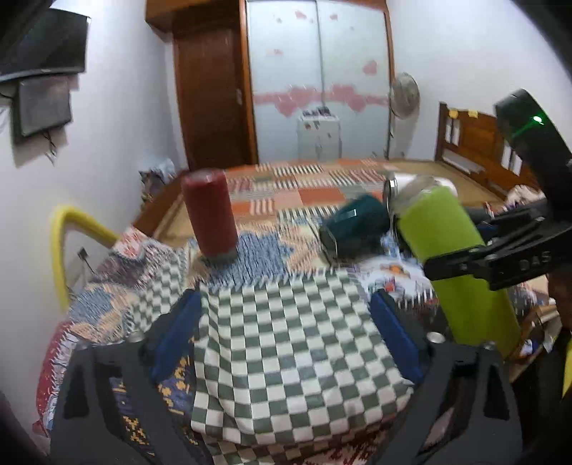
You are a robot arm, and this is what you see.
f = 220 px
depth to the spot at <339, 134> = 5.7 ft.
further back: the spot at <242, 109> or the spot at <313, 292> = The spot at <242, 109>.
the spot at <226, 102> depth value = 7.5 ft.
